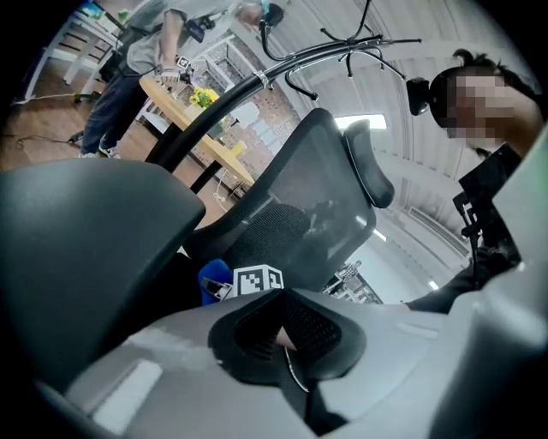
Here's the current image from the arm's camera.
The segment joining the surface at (x=260, y=123) and the surface at (x=232, y=120) has a length of six feet.
The depth of the surface at (x=332, y=141) is one foot.
The vector from the surface at (x=332, y=141) to the surface at (x=227, y=140) has a length of eight feet.
